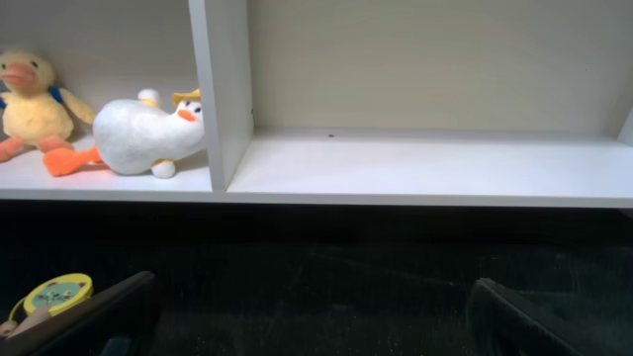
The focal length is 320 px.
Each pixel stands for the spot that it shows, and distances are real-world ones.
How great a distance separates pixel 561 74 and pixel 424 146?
0.738ft

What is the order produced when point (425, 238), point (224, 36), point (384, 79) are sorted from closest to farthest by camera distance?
point (224, 36) < point (425, 238) < point (384, 79)

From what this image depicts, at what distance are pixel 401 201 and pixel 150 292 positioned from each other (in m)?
0.263

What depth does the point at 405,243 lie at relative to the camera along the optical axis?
14.65 inches

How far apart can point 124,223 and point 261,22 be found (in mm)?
309

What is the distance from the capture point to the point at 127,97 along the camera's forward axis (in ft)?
1.483

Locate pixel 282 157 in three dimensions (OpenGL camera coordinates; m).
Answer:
(-0.042, 0.029, -0.396)

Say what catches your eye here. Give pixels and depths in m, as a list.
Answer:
- rattle (58, 293): 0.281 m

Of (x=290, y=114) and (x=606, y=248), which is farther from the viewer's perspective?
(x=290, y=114)

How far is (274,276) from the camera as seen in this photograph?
1.084 feet

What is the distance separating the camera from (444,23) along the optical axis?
1.383ft

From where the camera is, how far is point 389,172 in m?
0.363

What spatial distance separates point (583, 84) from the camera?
1.480ft

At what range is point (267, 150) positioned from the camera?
1.356ft

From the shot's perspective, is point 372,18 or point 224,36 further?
point 372,18

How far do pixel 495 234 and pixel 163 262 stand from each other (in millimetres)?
374

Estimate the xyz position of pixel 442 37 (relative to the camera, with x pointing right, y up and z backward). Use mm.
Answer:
(168, 193, -429)

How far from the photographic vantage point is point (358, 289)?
31.9cm
